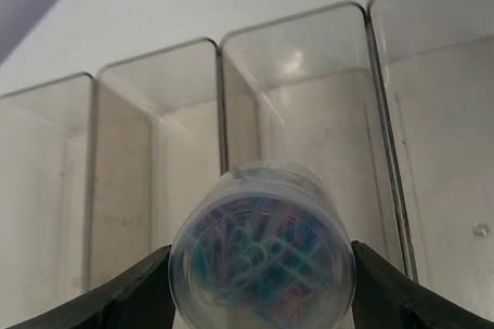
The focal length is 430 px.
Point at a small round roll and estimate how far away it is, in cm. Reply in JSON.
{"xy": [260, 260], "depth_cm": 13.1}
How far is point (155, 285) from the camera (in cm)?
11.9
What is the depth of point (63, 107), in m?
0.280
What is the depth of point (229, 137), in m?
0.215
